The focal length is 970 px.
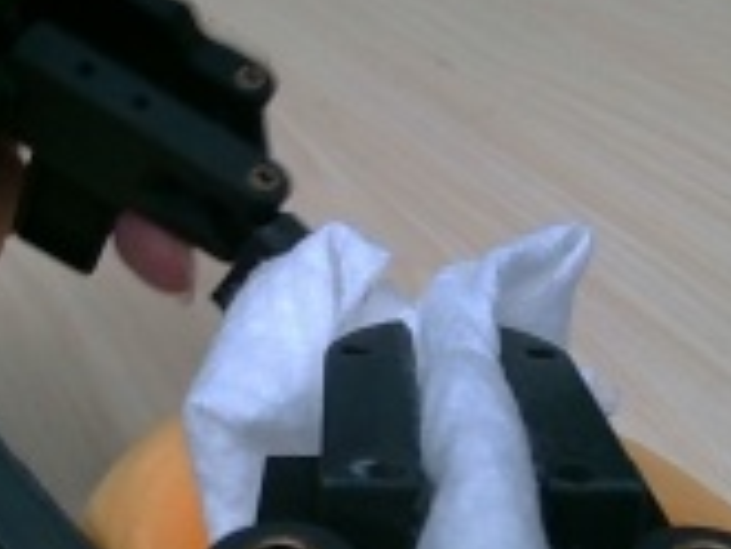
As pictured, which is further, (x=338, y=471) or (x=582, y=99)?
(x=582, y=99)

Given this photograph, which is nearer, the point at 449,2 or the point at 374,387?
the point at 374,387

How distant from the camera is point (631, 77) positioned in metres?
0.41

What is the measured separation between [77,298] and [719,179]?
231 mm

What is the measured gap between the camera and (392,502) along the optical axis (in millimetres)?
75

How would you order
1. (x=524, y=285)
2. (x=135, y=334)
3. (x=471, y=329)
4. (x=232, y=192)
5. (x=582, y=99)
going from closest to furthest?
(x=471, y=329) → (x=524, y=285) → (x=232, y=192) → (x=135, y=334) → (x=582, y=99)

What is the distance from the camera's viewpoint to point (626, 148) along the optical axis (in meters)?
0.37

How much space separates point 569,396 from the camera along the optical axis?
92mm

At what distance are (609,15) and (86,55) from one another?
345 mm

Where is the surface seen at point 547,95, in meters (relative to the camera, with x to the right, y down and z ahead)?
(0.075, -0.074, 0.406)

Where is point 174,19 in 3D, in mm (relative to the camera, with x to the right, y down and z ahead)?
(-33, -44, 169)

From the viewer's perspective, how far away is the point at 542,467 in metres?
0.08

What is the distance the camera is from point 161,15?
16.8 centimetres

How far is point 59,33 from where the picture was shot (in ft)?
0.52

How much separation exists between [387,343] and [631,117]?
1.024 feet

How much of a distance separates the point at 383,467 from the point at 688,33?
0.41m

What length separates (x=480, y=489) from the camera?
0.08 metres

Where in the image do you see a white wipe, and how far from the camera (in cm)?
(445,533), 7.5 cm
